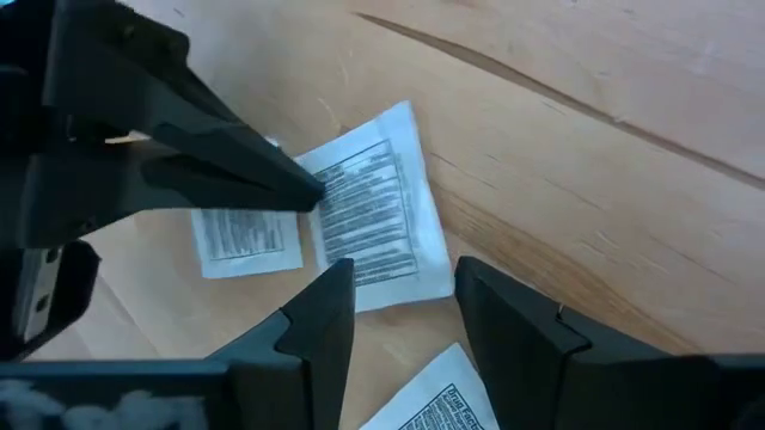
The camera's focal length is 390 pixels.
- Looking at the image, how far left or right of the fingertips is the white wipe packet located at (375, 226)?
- left by 12 mm
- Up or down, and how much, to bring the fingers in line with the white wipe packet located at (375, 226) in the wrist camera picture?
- up by 15 mm
